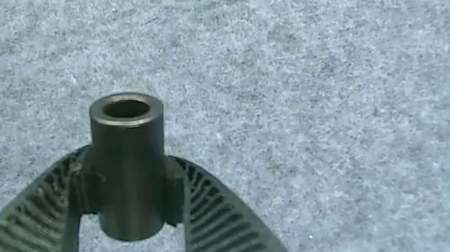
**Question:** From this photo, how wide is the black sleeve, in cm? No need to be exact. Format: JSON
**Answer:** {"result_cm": 2}

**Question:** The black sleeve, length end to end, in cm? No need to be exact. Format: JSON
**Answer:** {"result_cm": 4}

